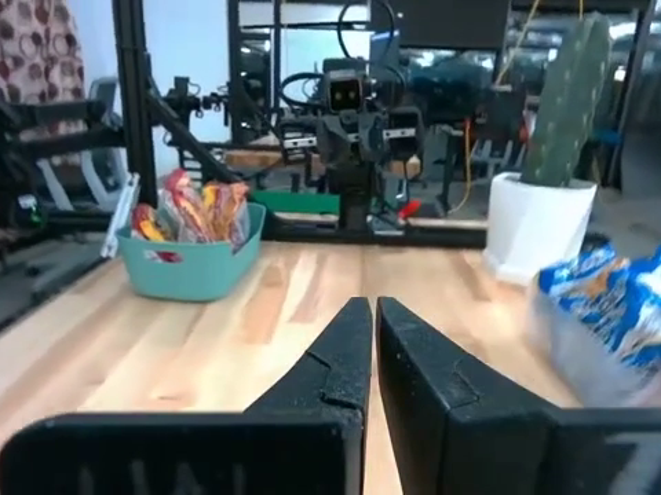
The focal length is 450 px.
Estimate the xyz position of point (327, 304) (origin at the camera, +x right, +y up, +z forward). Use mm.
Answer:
(-3, -69, 546)

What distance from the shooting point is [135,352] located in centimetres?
43.6

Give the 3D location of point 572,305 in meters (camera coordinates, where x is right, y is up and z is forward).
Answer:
(0.231, -0.056, 0.418)

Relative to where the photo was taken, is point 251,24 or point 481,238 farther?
point 251,24

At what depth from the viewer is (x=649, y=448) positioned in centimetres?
3.4

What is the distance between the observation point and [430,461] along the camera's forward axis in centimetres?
6.5

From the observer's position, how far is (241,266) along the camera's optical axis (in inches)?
23.06

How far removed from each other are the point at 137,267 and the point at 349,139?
0.297m

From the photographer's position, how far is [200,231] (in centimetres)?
54.1

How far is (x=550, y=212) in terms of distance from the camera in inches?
22.08

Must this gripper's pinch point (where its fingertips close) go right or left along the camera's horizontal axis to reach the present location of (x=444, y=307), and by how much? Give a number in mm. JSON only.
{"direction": "right", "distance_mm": 126}

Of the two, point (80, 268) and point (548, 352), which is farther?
point (80, 268)

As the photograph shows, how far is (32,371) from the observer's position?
1.321 ft

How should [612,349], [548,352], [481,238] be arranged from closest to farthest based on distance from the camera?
[612,349]
[548,352]
[481,238]

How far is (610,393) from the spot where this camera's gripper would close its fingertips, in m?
0.340

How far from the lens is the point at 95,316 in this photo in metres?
0.506

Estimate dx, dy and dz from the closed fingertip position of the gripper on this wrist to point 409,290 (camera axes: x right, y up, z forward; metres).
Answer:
(0.092, -0.038, 0.483)

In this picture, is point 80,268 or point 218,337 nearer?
point 218,337

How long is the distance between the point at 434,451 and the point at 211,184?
665 mm

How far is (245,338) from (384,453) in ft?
0.653

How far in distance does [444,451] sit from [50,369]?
17.61 inches

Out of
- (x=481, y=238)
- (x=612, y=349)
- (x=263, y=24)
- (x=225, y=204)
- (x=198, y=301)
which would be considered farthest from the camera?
(x=263, y=24)

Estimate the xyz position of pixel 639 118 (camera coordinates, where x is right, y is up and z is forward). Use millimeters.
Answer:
(3050, 1271, 4280)

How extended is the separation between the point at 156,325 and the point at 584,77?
581 mm

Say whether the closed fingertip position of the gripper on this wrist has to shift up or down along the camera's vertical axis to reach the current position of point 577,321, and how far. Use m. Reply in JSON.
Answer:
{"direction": "down", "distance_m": 0.049}

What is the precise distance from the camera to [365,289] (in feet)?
1.945

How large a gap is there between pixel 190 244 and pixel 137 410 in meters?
0.205
